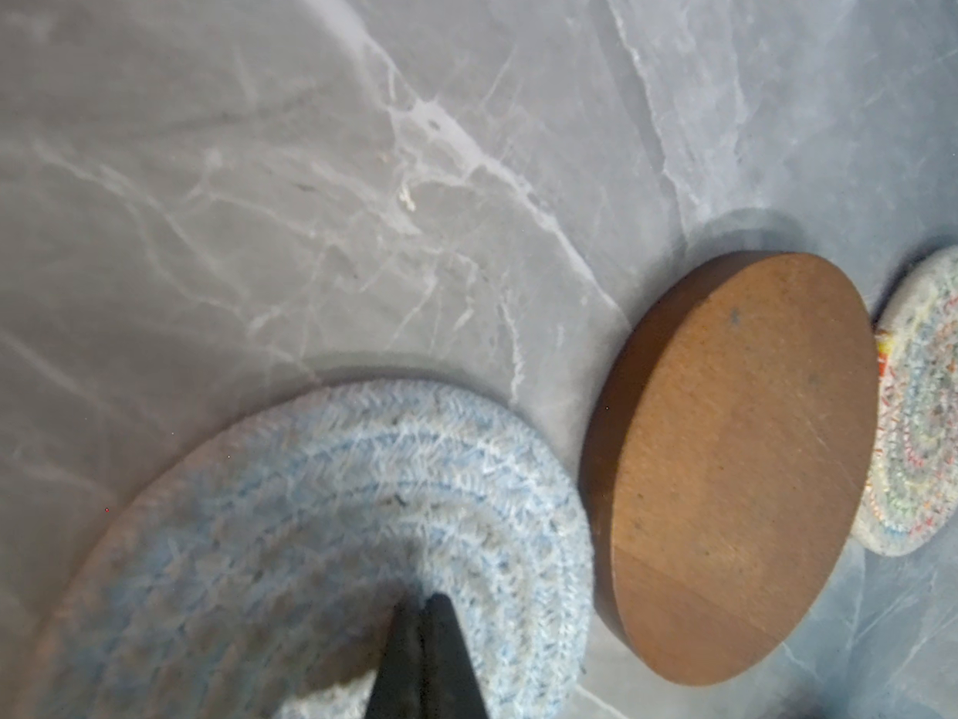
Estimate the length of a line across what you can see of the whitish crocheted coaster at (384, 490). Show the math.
Physical span ≈ 10.0 cm
Edge pixels: (69, 590), (590, 590)
Span in pixels = 590 − 69 = 521 px
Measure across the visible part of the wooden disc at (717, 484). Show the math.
Physical span ≈ 10.1 cm
Edge pixels: (658, 673), (790, 253)
Span in pixels = √((790 − 658)² + (673 − 253)²) = 440 px
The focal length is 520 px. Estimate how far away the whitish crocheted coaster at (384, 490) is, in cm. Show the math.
Depth = focal length × physical span ÷ span in pixels = 520 × 10.0 ÷ 521 = 10.0 cm
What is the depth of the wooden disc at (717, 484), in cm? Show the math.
Depth = focal length × physical span ÷ span in pixels = 520 × 10.1 ÷ 440 = 11.9 cm
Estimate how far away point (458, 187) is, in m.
0.10
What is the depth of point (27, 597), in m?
0.07
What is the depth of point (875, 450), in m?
0.17
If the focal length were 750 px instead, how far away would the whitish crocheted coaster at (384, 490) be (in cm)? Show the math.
Depth = focal length × physical span ÷ span in pixels = 750 × 10.0 ÷ 521 = 14.4 cm
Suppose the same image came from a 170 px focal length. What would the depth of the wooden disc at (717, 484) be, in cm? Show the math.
Depth = focal length × physical span ÷ span in pixels = 170 × 10.1 ÷ 440 = 3.9 cm
